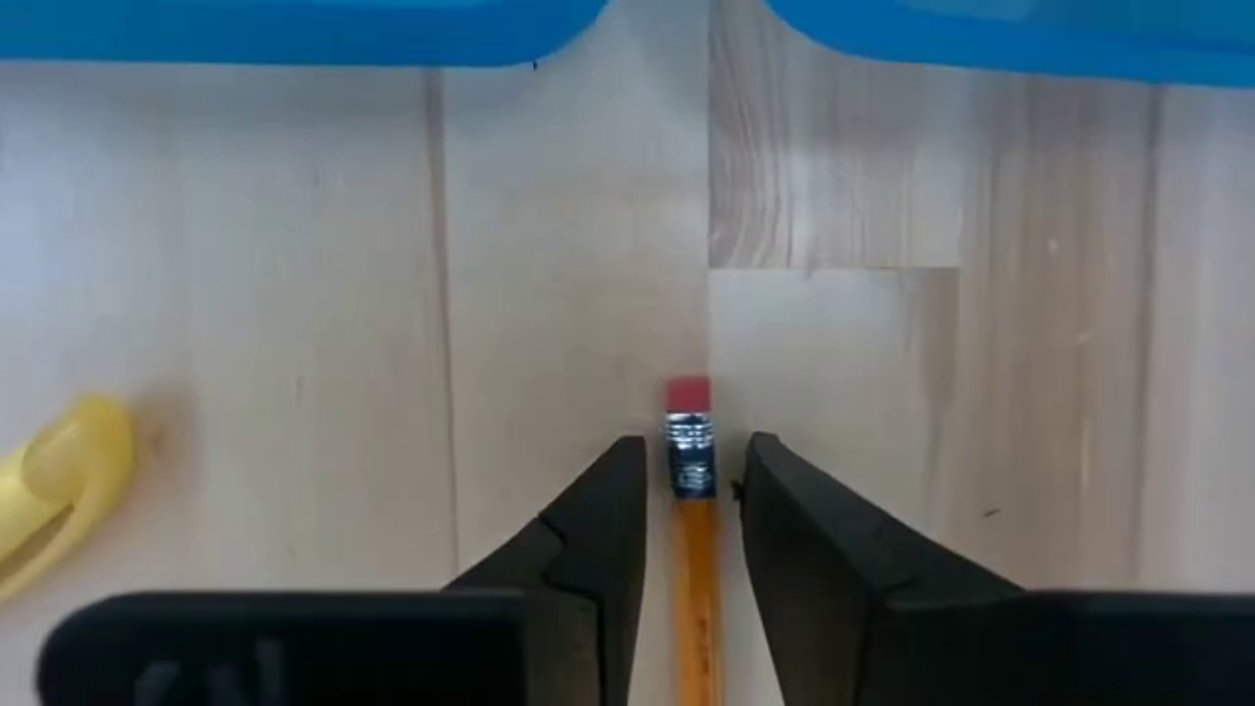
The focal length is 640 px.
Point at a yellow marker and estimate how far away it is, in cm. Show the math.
Location: (67, 471)
Endpoints: (18, 451), (87, 534)
Apparent size = sqrt((87 - 18)**2 + (534 - 451)**2) = 108 px
Physical size ~ 1.6 cm
Distance = focal length * physical size / apparent size = 640 * 1.6 / 108 = 9.5 cm
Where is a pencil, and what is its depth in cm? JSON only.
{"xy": [691, 432], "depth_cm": 10.4}
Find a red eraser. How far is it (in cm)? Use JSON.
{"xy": [687, 389], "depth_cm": 10.6}
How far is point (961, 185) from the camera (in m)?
0.107
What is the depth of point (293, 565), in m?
0.105
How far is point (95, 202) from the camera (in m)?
0.099
